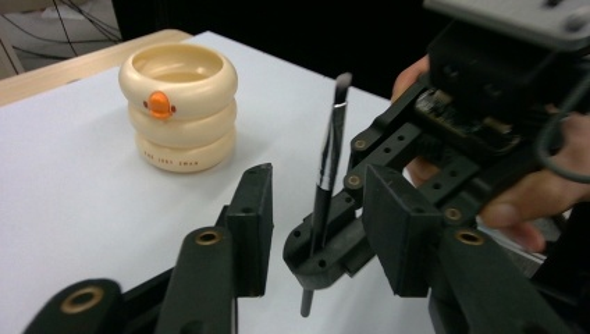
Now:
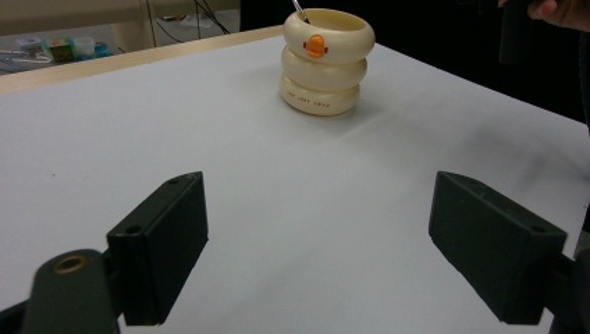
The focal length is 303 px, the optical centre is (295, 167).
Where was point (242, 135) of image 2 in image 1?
[88, 225]
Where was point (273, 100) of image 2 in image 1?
[133, 159]
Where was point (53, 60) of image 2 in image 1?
out of view
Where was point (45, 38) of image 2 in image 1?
out of view
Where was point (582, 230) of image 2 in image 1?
hidden
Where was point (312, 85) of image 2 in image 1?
[170, 145]
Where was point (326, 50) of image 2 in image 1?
[173, 109]
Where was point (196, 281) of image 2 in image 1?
out of view
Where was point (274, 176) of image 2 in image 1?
[131, 281]
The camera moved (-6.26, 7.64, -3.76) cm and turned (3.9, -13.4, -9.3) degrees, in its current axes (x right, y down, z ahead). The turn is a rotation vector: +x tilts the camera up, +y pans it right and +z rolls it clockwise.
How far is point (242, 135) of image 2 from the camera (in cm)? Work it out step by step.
Match in image 1: (88, 225)
Lens distortion: small
Corrected for the turn = (88, 225) rotated by (-3.9, 13.4, 9.3) degrees = (170, 213)
Disparity in y = 213 − 135 = 78 px
Pixels from centre = 213 − 167 = 46 px
Depth = (focal length × move down − pixels from centre × move ahead) ÷ disparity = (303 × 7.64 − 46 × (-3.76)) ÷ 78 = (2314.92 − (-172.96)) ÷ 78 = 2487.88 ÷ 78 = 31.9 cm
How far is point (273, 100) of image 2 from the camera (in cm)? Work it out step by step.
Match in image 1: (133, 159)
Lens distortion: small
Corrected for the turn = (133, 159) rotated by (-3.9, 13.4, 9.3) degrees = (217, 161)
Disparity in y = 161 − 100 = 61 px
Pixels from centre = 161 − 167 = -6 px
Depth = (focal length × move down − pixels from centre × move ahead) ÷ disparity = (303 × 7.64 − (-6) × (-3.76)) ÷ 61 = (2314.92 − 22.56) ÷ 61 = 2292.36 ÷ 61 = 37.6 cm
